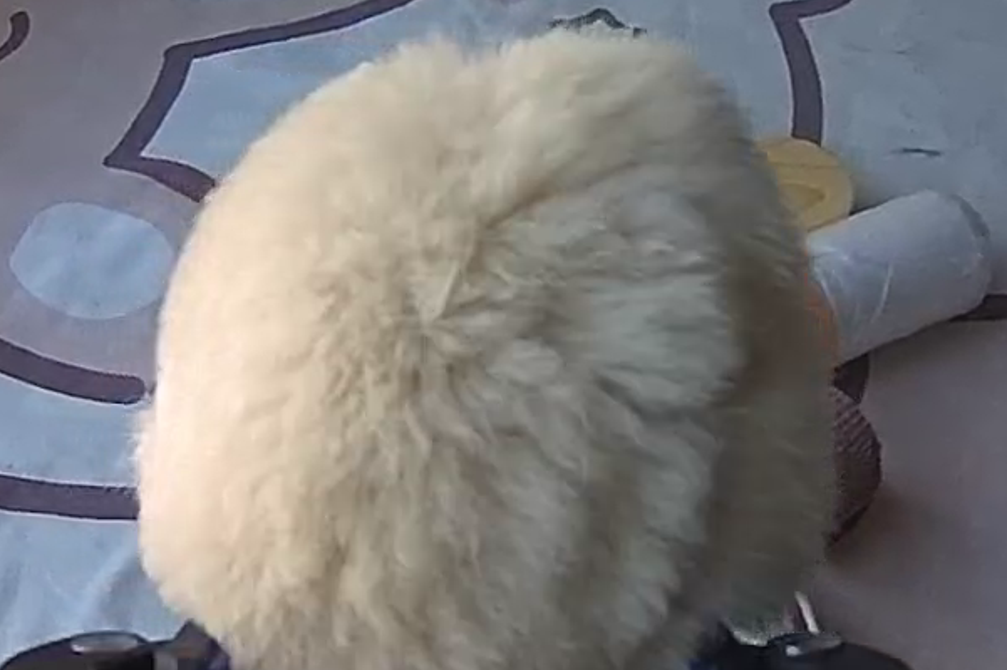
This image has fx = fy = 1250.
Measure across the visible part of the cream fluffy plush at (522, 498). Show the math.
Actual size ≈ 7.0 cm
Opposite edges: (141, 505), (830, 494)
Size in the image = √((830 − 141)² + (505 − 494)²) = 689 px
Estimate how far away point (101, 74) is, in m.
0.50
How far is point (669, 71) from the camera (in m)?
0.14
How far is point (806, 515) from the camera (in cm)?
12.2
